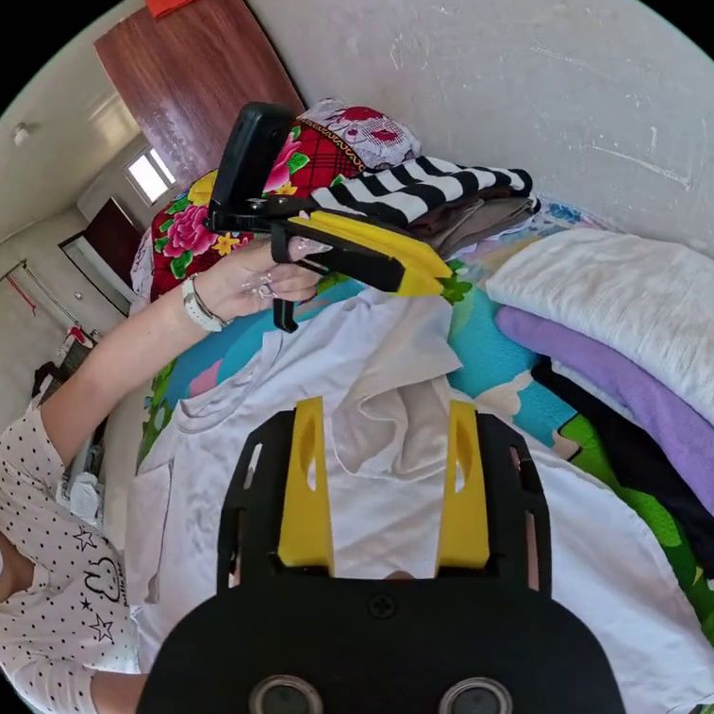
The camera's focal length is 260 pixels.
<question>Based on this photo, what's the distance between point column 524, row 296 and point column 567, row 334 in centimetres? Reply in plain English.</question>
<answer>The real-world distance between point column 524, row 296 and point column 567, row 334 is approximately 6 centimeters.</answer>
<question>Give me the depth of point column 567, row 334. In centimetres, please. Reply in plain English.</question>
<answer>In camera coordinates, point column 567, row 334 has a depth of 19 centimeters.</answer>
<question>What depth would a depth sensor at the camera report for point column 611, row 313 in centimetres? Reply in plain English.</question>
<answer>Point column 611, row 313 sits 15 centimeters from the camera.</answer>
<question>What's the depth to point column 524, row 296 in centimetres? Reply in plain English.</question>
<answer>From the look of it, point column 524, row 296 is 23 centimeters from the camera.</answer>
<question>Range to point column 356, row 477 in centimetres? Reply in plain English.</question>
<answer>The range from the camera to point column 356, row 477 is 23 centimeters.</answer>
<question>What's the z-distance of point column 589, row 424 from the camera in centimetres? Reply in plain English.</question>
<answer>In camera coordinates, point column 589, row 424 has a depth of 18 centimeters.</answer>
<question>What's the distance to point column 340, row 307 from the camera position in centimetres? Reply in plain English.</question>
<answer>Measured from the camera, point column 340, row 307 is 42 centimeters away.</answer>
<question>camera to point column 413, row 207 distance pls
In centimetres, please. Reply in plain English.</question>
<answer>From where the picture was taken, point column 413, row 207 is about 36 centimeters away.</answer>
